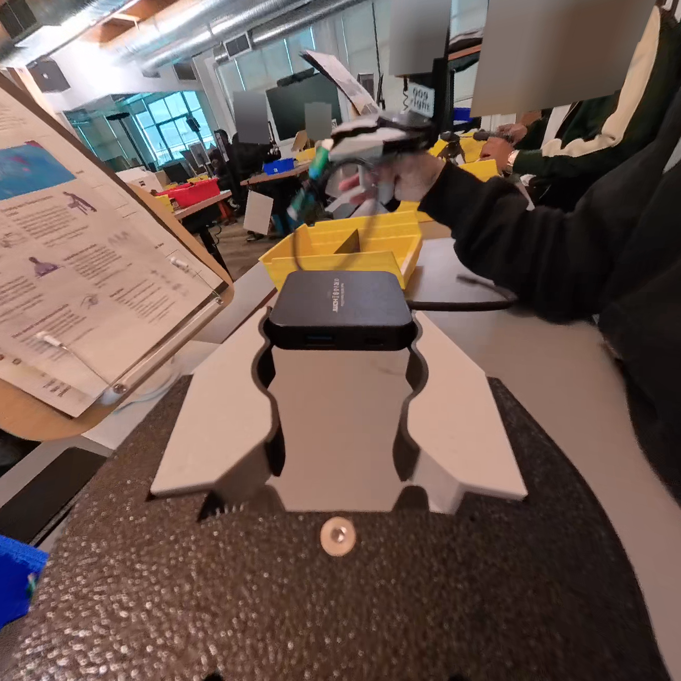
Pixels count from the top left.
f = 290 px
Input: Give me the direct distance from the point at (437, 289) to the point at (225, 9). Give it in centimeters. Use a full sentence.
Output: The point at (437, 289) and the point at (225, 9) are 686.4 centimeters apart.
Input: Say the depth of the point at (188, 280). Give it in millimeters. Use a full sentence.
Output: The depth of the point at (188, 280) is 450 millimeters.
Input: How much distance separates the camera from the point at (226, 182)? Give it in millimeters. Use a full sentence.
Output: Along the camera's viewing axis, the point at (226, 182) is 3868 millimeters out.
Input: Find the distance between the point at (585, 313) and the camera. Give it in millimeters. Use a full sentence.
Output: The camera is separated from the point at (585, 313) by 393 millimeters.
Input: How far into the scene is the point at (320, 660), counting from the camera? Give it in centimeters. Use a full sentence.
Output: Relative to the camera, the point at (320, 660) sits at a depth of 3.8 centimeters.
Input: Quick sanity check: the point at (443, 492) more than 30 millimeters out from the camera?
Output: yep
